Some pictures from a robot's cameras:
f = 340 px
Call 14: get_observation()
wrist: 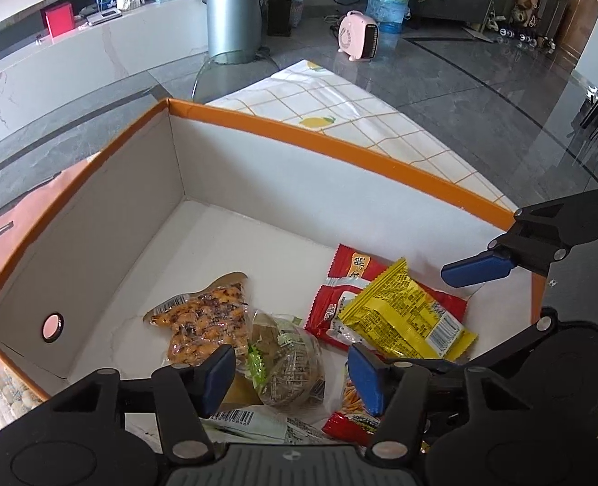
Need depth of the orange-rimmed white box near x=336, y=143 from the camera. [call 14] Around 22.0 cm
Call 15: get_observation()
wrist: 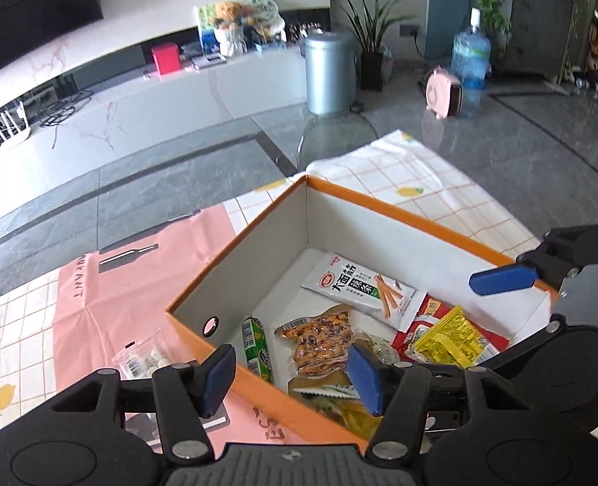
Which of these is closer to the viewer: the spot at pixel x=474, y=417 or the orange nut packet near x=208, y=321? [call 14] The spot at pixel x=474, y=417
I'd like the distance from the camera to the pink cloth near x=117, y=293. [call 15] Around 40.6 cm
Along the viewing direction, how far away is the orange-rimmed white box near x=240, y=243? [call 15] Around 31.5 cm
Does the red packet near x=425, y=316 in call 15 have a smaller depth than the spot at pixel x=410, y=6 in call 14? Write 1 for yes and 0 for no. 1
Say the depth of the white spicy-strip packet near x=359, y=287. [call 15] Around 39.7 cm
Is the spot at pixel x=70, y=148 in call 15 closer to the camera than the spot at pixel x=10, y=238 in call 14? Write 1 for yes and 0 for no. 0
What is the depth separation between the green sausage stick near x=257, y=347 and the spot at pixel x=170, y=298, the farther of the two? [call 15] Around 6.9 cm
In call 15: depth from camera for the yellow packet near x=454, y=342 Around 30.0 cm
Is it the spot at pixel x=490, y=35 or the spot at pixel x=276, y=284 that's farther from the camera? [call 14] The spot at pixel x=490, y=35
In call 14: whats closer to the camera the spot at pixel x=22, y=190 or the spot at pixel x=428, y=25 The spot at pixel x=22, y=190
